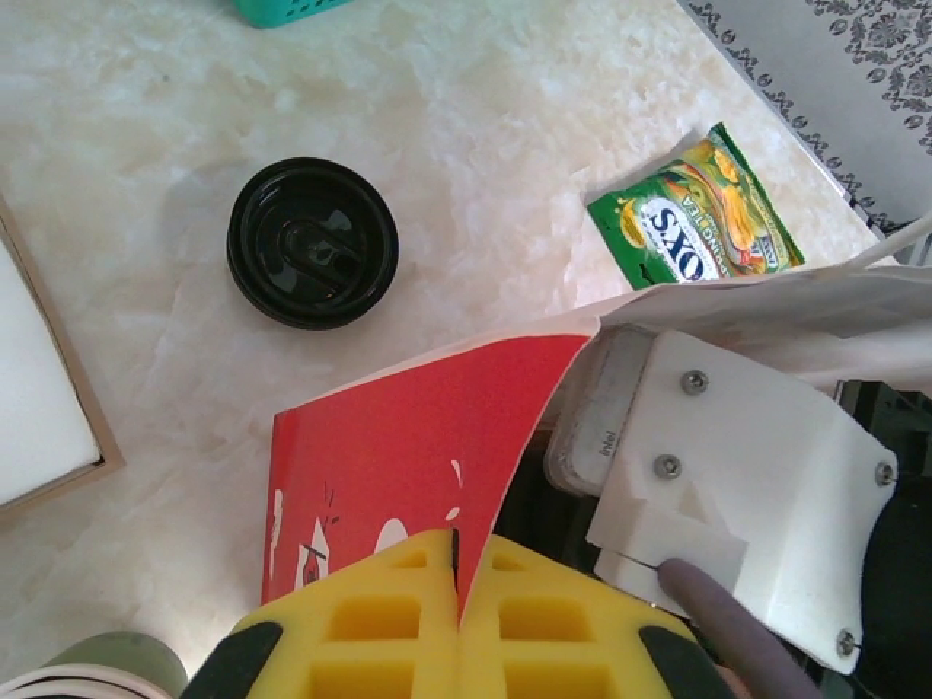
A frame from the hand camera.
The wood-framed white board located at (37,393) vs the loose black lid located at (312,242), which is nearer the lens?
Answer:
the wood-framed white board
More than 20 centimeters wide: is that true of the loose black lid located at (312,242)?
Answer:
nope
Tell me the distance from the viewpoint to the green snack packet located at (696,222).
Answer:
~42.3 centimeters
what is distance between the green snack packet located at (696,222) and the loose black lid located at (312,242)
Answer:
~28.1 centimeters
